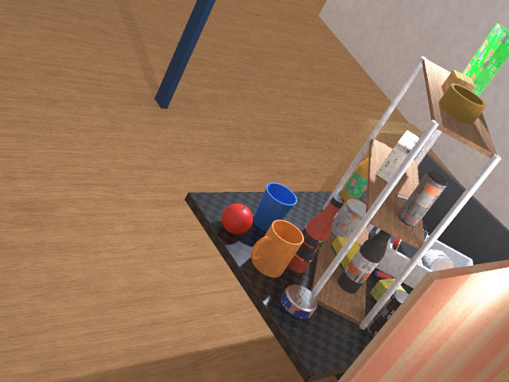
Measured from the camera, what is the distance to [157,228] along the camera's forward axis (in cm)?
277.3

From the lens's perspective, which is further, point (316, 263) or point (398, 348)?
point (316, 263)

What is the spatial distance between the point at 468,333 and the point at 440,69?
68.1 cm

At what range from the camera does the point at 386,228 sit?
1.472m

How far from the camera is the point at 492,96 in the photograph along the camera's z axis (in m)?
4.663

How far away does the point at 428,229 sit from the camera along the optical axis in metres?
2.217

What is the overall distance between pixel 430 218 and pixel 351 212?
20.03 inches

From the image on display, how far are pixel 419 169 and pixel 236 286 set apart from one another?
0.926m

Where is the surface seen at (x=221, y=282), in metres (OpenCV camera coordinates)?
(-0.137, 0.381, 2.679)

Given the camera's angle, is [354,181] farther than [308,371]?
Yes

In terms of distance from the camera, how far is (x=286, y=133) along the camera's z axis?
13.501 feet

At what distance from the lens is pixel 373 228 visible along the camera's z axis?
6.706 ft

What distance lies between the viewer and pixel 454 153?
4887mm

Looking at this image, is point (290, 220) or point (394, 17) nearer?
point (290, 220)

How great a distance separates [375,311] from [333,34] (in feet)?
17.124

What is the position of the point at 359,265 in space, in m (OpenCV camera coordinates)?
(0.268, 0.189, 1.641)

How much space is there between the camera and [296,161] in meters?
3.859
